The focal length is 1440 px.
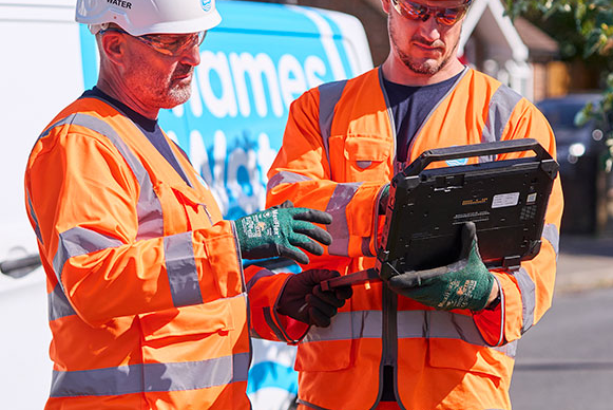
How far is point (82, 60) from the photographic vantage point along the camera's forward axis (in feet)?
16.1

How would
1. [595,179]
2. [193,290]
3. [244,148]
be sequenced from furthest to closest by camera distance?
[595,179], [244,148], [193,290]

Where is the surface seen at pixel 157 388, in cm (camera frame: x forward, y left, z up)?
(322, 33, -41)

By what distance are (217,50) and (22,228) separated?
45.9 inches

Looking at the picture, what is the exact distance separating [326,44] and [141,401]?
301 centimetres

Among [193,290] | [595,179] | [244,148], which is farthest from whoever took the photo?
[595,179]

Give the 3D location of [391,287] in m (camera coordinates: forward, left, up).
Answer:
(3.30, -0.20, -0.19)

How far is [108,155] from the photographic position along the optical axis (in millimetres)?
3189

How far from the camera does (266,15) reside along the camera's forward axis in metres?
5.68

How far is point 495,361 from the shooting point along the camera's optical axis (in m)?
3.55

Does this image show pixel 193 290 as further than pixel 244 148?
No

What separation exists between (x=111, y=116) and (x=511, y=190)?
36.8 inches

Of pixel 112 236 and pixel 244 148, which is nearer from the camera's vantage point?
pixel 112 236

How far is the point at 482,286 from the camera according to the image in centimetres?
330

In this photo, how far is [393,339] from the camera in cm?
349

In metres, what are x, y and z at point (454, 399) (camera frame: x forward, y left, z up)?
(3.45, -0.35, -0.46)

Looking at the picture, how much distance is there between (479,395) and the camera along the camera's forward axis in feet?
11.4

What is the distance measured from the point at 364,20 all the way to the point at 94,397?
27.1 metres

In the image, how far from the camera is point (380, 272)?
3300mm

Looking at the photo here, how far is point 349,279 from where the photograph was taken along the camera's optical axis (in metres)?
3.41

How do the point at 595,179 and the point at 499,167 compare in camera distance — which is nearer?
the point at 499,167

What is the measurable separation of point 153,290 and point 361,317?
2.11 feet

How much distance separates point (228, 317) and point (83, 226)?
453 mm
